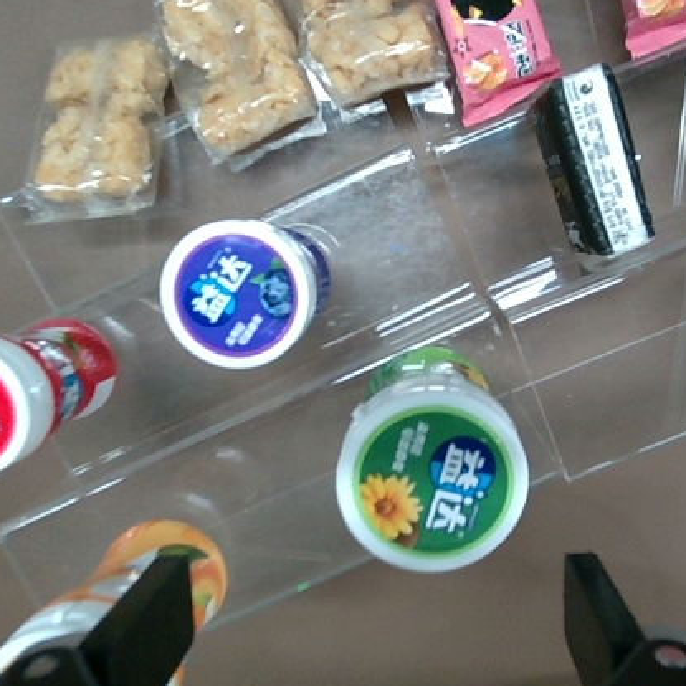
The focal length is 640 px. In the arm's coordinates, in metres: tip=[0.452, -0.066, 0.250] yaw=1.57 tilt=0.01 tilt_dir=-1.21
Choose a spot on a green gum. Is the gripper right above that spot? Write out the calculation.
Green gum: at (433, 481)
Where the gripper would land: (390, 518)
Error right in the picture ≈ 0.013 m
Error up in the picture ≈ 0.010 m
Picture right, in the arm's axes = (cos(yaw), sin(yaw)) = (cos(1.57), sin(1.57)) = (0.001, 1.000)
Picture up, in the arm's axes = (-sin(yaw), cos(yaw)) = (-1.000, 0.001)
Move = error right × picture right + error up × picture up = 0.013 × (0.001, 1.000) + 0.010 × (-1.000, 0.001) = (-0.010, 0.013) m
Target = tip + move = (0.452, -0.066) + (-0.010, 0.013) = (0.442, -0.053) m
Length of the move = √((-0.010)² + 0.013²) = 0.016 m
Lined up (within 0.02 m)? 0.016 < 0.02, so yes
